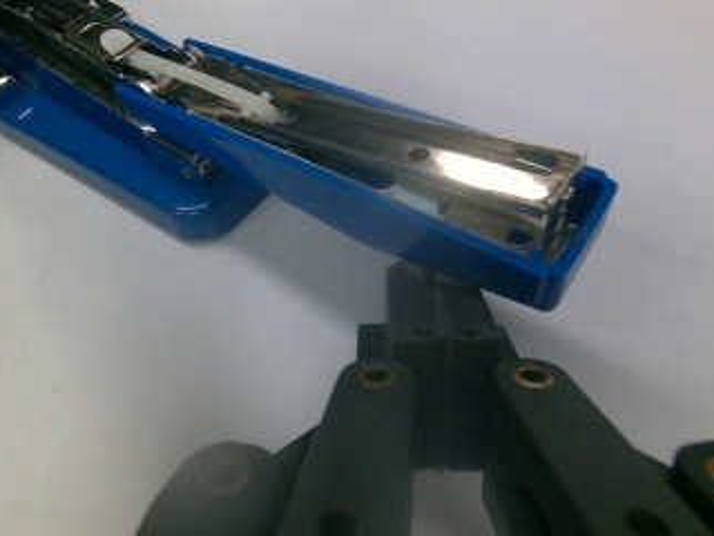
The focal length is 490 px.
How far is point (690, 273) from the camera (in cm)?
12.2
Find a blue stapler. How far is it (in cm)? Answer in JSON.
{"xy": [193, 128], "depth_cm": 11.1}
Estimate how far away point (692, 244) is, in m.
0.126
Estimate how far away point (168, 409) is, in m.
0.106
